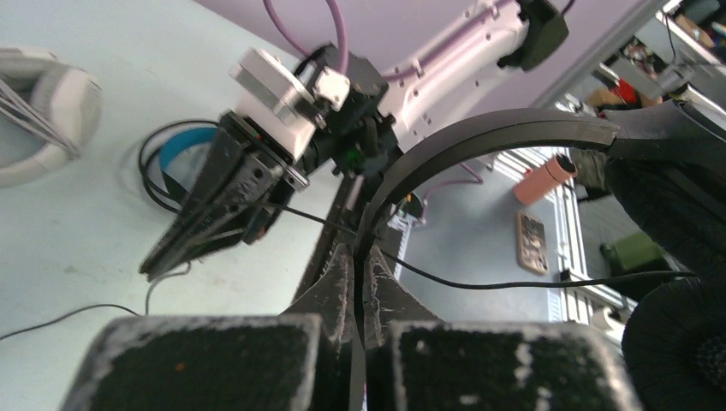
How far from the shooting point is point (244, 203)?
10.52 inches

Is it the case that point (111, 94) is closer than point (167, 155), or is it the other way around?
point (167, 155)

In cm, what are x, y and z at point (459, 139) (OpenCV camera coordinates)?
(2.9, -2.0, 11.2)

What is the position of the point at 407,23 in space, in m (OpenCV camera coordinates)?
(0.088, -0.381, 0.764)

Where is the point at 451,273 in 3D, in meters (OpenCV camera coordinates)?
(0.162, 0.126, 0.693)

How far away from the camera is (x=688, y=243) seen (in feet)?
0.36

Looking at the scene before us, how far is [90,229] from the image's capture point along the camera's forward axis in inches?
18.85

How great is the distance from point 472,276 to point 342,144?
0.45m

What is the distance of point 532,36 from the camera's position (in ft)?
1.30

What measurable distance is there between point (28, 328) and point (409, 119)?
48.0 centimetres

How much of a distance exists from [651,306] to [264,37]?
2.900ft

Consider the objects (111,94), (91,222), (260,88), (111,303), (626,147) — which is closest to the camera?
(626,147)

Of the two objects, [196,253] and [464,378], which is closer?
[464,378]

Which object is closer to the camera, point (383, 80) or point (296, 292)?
point (383, 80)

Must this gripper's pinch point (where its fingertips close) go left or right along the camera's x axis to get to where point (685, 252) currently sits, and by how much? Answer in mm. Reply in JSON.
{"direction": "right", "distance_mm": 102}

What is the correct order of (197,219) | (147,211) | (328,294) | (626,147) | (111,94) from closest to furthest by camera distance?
(328,294) → (626,147) → (197,219) → (147,211) → (111,94)

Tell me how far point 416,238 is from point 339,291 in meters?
0.62

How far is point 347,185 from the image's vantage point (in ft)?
2.31

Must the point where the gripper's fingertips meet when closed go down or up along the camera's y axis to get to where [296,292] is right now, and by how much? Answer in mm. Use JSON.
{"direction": "down", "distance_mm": 112}

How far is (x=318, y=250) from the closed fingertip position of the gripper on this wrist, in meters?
0.47

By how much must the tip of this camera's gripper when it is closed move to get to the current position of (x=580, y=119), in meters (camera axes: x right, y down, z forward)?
(0.069, -0.045, -0.036)

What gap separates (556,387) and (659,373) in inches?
6.69

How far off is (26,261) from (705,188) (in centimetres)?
60.4

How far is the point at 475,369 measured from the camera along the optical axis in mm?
32

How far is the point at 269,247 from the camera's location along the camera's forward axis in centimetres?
57.1

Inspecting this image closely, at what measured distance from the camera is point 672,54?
2.496ft

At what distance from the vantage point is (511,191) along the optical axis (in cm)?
91.1
